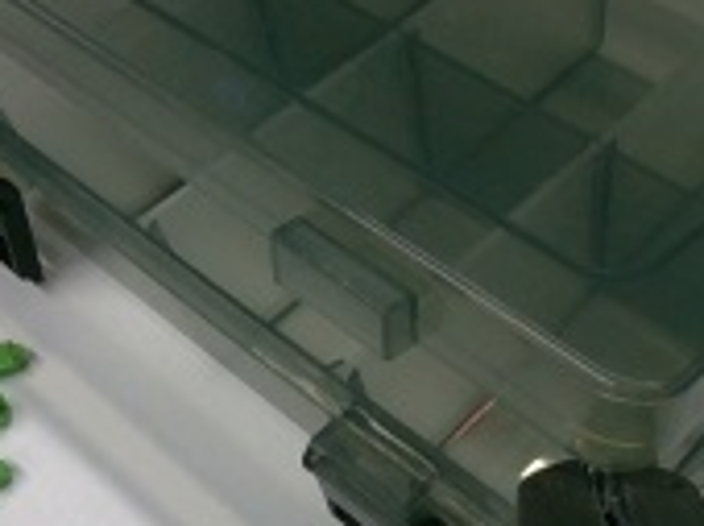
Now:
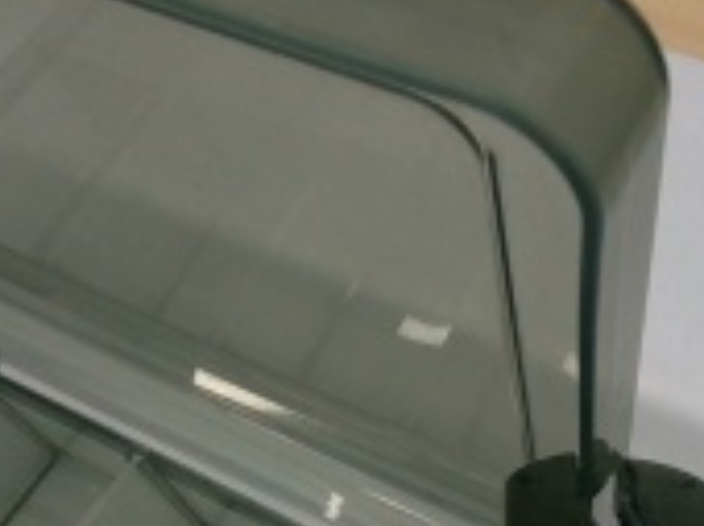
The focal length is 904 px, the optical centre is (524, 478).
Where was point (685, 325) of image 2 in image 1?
out of view
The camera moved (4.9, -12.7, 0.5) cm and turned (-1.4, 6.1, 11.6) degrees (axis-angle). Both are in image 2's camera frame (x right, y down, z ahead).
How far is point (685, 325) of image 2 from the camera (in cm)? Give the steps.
In image 1: out of view, so can't triangulate
Estimated depth ≈ 24.6 cm
